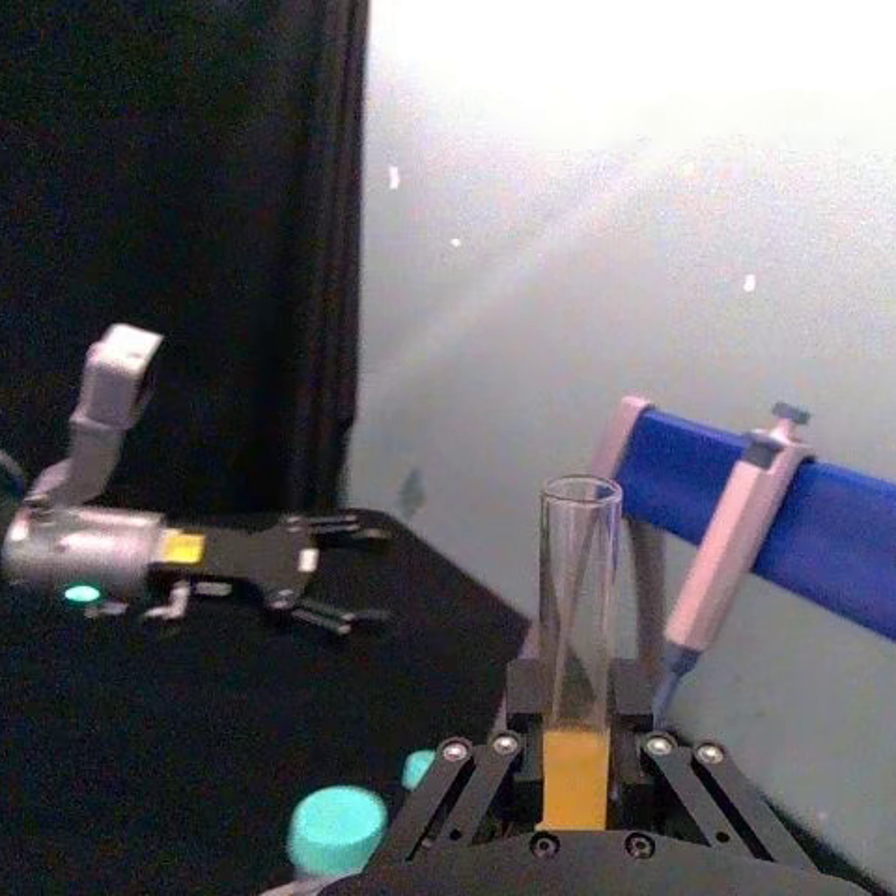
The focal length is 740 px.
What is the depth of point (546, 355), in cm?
73.8
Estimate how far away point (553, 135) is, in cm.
71.8
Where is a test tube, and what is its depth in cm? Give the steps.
Pixel: (581, 504)
Edge pixels: (540, 652), (609, 654)
Apparent size = √((609 − 540)² + (654 − 652)²) = 69 px
True size ≈ 1.3 cm
Depth = focal length × true size / apparent size = 740 × 1.3 / 69 = 13.9 cm
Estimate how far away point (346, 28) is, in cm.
102.4
